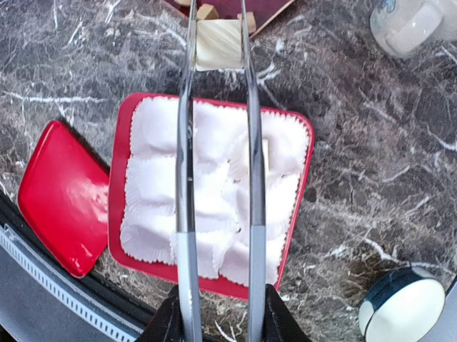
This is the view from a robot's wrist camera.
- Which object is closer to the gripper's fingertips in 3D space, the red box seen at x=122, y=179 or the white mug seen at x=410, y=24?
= red box
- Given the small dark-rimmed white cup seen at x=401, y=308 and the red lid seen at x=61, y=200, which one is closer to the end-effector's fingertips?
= small dark-rimmed white cup
